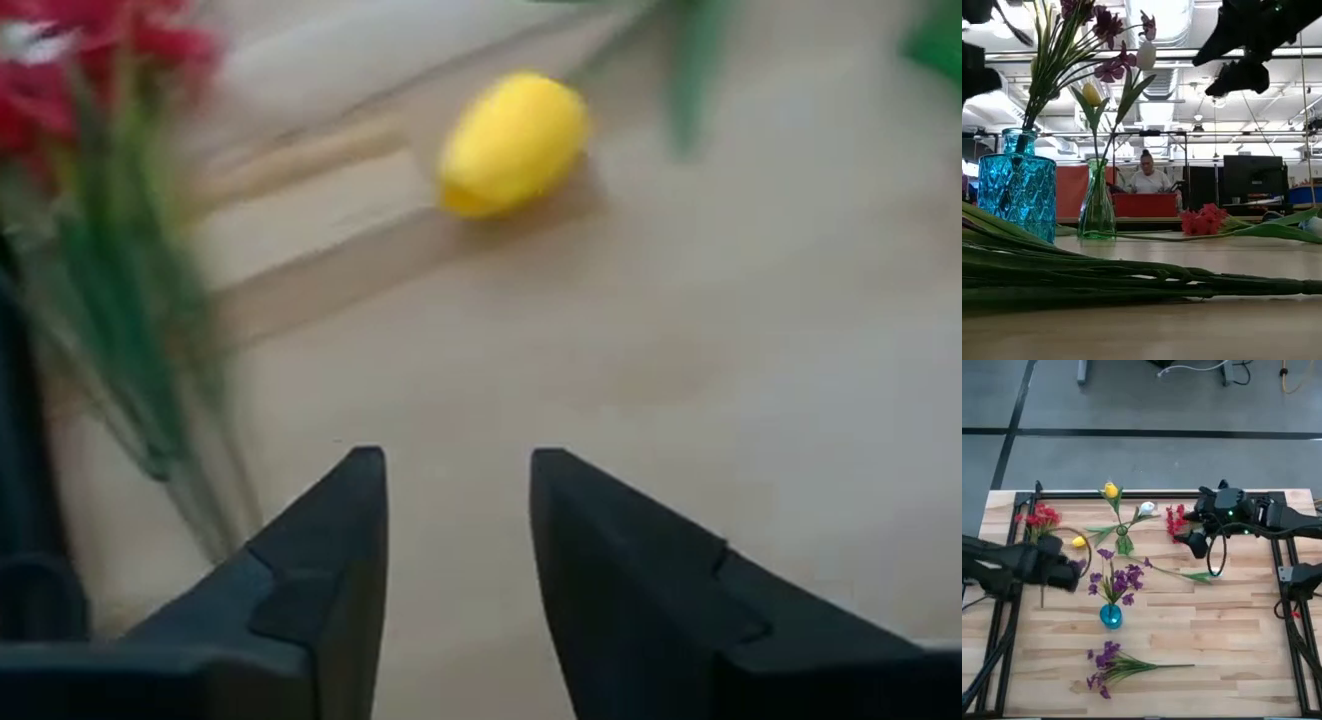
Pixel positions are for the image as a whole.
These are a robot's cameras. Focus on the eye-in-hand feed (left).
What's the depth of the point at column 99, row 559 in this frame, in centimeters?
23.9 cm from the camera.
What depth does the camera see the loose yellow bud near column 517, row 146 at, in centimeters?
About 22.7 cm from the camera.
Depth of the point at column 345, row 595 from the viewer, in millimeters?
The depth is 67 mm.
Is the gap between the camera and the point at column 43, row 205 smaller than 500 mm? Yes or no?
Yes.
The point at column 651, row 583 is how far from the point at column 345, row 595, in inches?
Around 1.0 in.
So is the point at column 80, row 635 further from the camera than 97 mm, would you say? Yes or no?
Yes.
